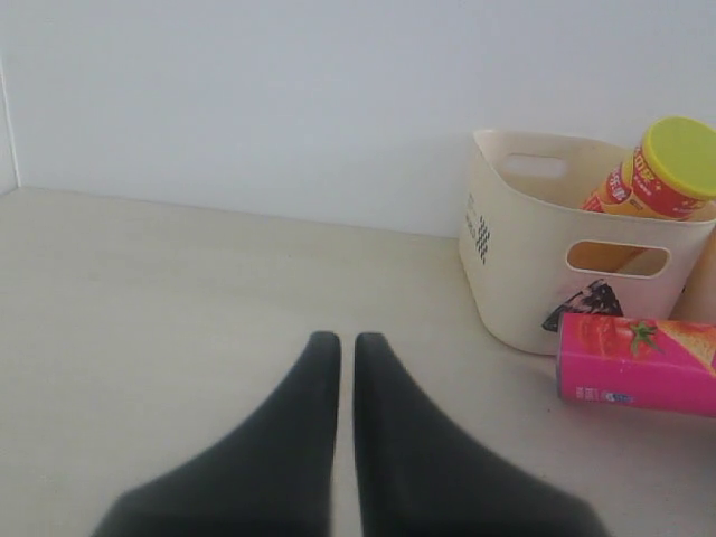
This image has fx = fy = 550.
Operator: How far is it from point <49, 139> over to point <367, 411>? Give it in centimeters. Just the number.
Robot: 66.1
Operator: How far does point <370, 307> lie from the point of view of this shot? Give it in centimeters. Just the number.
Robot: 50.0
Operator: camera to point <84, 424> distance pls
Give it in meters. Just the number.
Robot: 0.347
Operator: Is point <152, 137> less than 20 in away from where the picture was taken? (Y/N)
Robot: N
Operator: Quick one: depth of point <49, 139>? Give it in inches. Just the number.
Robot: 24.7
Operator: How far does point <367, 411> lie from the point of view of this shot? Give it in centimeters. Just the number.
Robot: 8.2
